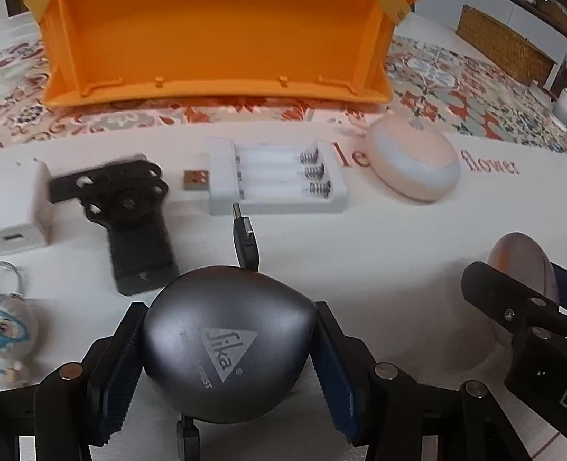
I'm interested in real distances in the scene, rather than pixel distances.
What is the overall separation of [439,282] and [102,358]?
16.6 centimetres

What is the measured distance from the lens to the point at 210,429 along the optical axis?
10.6 centimetres

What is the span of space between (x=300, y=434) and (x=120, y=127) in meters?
0.22

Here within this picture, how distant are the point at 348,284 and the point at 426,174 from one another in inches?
3.40

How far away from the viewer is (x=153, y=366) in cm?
8.9

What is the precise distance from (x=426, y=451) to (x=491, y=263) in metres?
0.09

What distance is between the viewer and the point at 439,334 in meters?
0.15

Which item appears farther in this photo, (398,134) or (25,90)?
(25,90)

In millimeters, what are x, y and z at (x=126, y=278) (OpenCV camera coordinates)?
(-63, 20, 121)

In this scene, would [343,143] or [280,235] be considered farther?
[343,143]

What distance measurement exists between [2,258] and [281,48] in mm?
230

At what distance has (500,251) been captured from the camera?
0.447 feet

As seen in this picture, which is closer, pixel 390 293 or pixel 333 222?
pixel 390 293

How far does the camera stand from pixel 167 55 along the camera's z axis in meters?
0.20

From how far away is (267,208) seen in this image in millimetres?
172

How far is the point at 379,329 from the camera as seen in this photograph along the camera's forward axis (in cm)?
14.5

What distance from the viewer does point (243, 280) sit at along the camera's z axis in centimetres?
10.2

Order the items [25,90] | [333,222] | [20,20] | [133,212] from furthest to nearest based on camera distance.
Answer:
[20,20], [25,90], [333,222], [133,212]

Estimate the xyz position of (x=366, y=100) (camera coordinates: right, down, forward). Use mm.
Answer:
(71, -104, 244)

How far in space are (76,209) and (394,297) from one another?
17.7 centimetres

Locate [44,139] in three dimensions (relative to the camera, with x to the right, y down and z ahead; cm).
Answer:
(-17.2, -6.8, 18.4)

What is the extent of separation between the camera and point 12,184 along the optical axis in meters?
0.13

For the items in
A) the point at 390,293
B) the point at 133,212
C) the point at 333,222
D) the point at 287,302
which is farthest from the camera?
the point at 333,222
